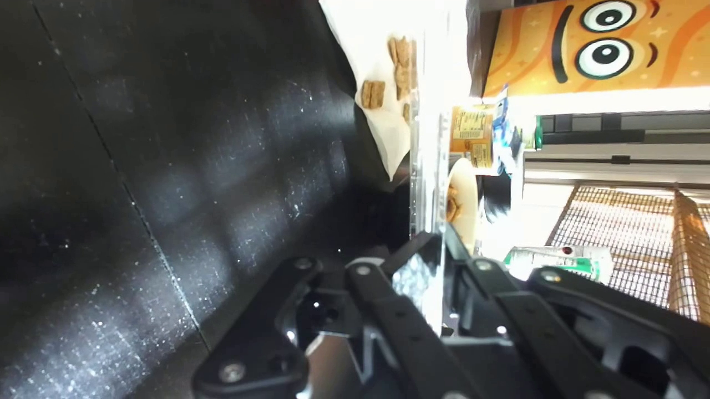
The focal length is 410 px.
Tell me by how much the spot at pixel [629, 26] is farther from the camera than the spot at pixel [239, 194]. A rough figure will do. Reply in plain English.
The spot at pixel [629, 26] sits 36 cm further back.

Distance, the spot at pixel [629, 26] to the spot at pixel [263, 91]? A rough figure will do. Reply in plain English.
They're about 59 cm apart.

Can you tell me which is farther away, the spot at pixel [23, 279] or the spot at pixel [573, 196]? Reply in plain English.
The spot at pixel [573, 196], I'd say.

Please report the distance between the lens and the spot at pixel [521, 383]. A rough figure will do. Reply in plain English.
It's about 8 cm away.

